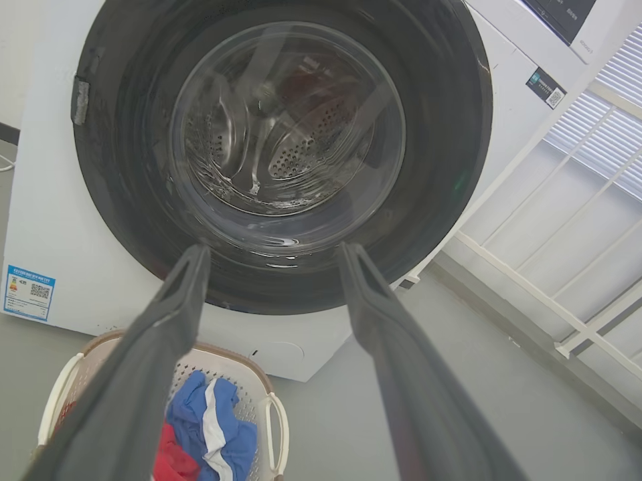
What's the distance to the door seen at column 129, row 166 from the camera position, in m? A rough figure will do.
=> ~0.4 m
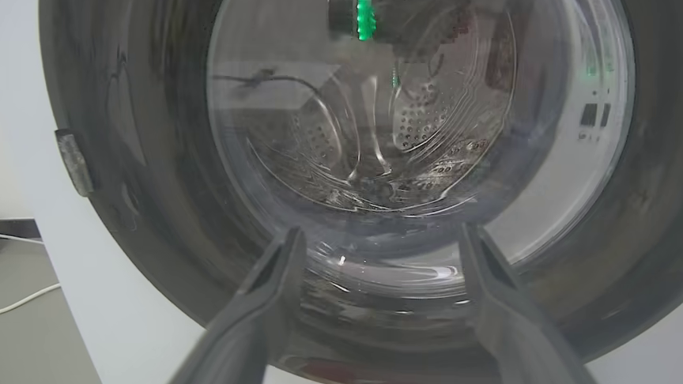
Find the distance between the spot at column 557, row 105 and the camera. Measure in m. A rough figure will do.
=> ~0.3 m
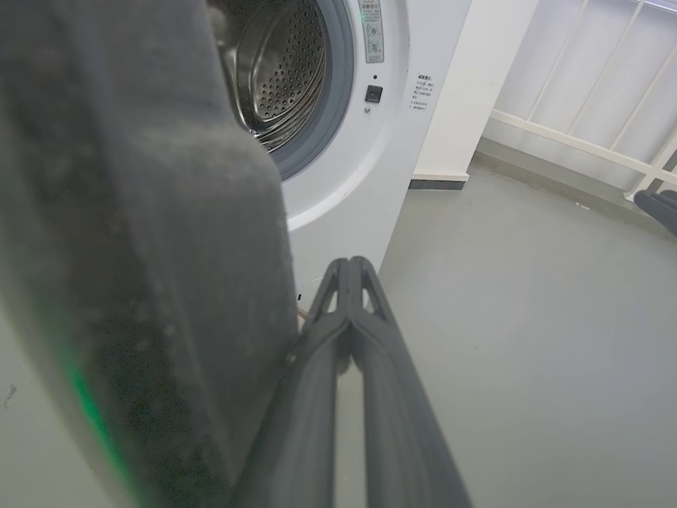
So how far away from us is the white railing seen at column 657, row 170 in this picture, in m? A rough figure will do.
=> ~1.5 m
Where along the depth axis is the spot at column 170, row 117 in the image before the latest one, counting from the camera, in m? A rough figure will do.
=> ~0.3 m
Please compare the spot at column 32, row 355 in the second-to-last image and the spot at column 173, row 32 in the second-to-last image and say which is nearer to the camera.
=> the spot at column 173, row 32 in the second-to-last image
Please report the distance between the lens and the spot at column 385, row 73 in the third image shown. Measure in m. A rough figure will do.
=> ~0.5 m
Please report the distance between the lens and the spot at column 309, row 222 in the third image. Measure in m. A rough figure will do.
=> ~0.6 m
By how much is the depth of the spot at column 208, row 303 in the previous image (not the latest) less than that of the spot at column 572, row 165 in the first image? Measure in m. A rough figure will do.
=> 1.3 m
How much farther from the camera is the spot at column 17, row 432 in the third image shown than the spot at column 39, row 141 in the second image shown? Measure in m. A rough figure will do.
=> 0.2 m
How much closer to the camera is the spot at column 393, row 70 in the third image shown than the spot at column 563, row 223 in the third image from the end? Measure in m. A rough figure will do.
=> 1.3 m
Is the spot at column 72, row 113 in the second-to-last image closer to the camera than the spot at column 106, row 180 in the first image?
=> yes
